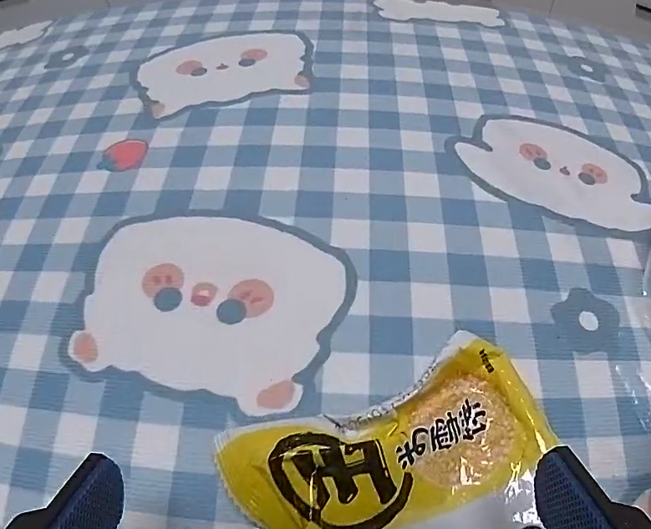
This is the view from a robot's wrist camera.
From where the picture was taken, pixel column 470, row 145 is about 9.2 inches away.
From the lens, pixel column 510, row 35 is about 12.1 inches away.
The checked blue tablecloth seen at column 246, row 171 lies at roughly 8.7 inches from the camera.
The segment joining pixel column 231, row 376 and the checked blue tablecloth seen at column 246, row 171 has a length of 3.8 inches.
The range from the camera to pixel column 596, row 525 is 3.0 inches.
